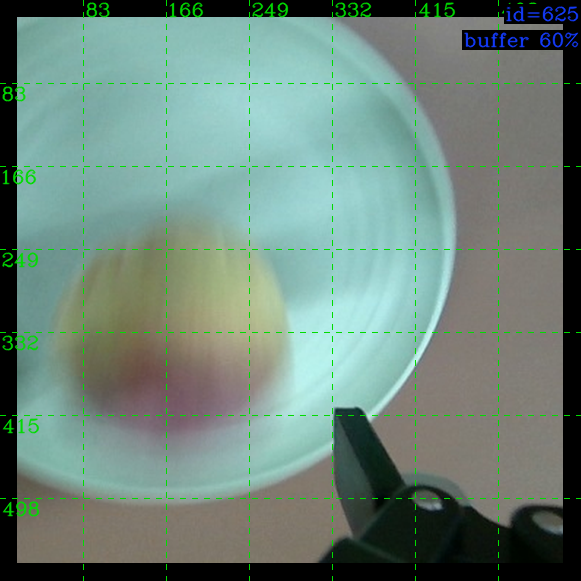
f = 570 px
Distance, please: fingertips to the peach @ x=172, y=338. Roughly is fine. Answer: Approx. 2 inches.
